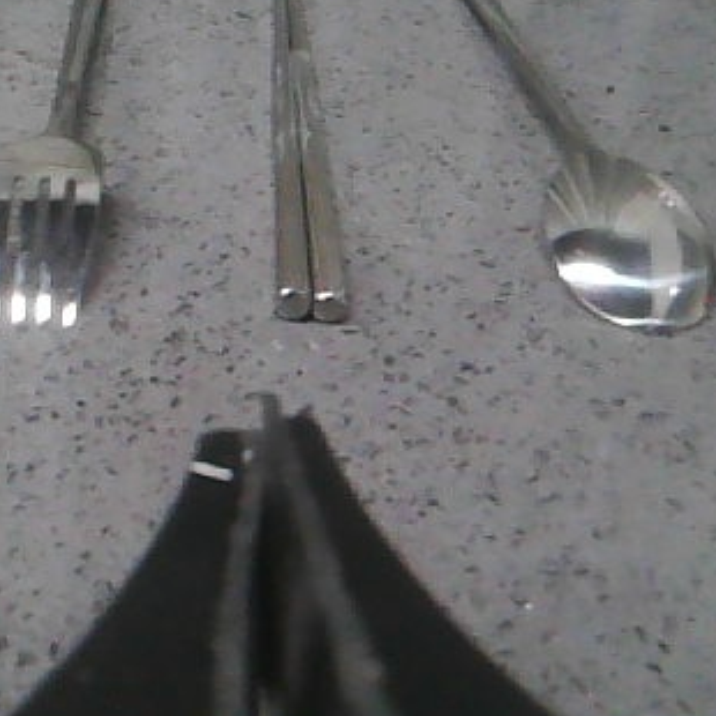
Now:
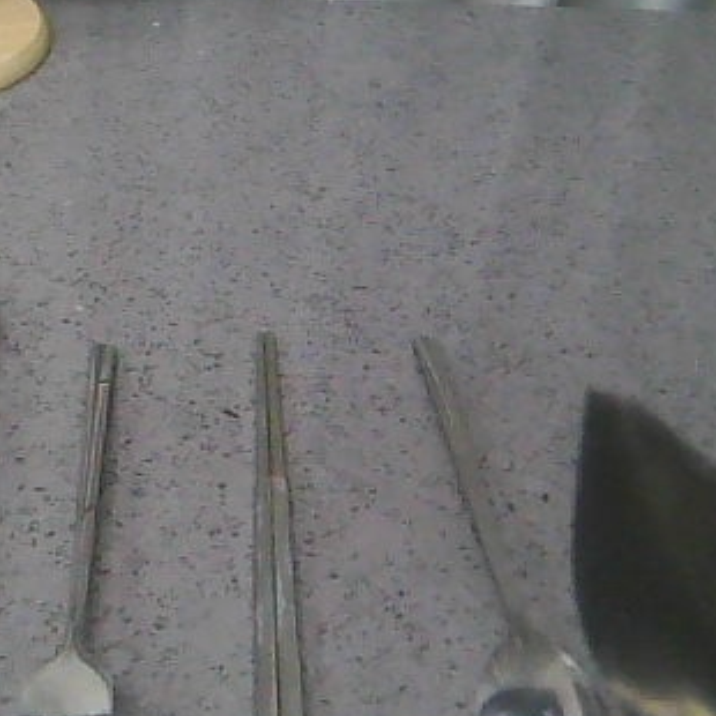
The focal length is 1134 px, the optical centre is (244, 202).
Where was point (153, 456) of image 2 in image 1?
[154, 39]
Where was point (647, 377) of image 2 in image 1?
out of view
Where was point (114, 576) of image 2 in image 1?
[108, 117]
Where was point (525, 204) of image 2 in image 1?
out of view
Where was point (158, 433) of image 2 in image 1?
[160, 23]
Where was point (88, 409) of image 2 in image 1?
out of view
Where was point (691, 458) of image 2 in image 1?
on the gripper
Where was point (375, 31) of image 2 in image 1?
out of view
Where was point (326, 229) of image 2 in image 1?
out of view
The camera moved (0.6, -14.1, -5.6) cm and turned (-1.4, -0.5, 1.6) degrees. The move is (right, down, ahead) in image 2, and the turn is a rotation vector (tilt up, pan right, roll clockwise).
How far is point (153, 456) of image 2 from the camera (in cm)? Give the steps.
Same point in image 1: (154, 39)
Lens distortion: small
Without the rotation = (154, 39) rotated by (1.4, 0.5, -1.6) degrees = (159, 13)
Disparity in y = 13 - 456 = -443 px
Pixels from centre = 13 - 202 = -189 px
Depth = (focal length * move down - pixels from centre * move ahead) / disparity = (1134 * (-14.1) - (-189) * (-5.6)) / (-443) = (-15989.4 - 1058.4) / (-443) = -17047.8 / (-443) = 38.5 cm
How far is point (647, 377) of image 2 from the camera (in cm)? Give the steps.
Same point in image 1: out of view, so can't triangulate
Depth by eye: about 43.0 cm
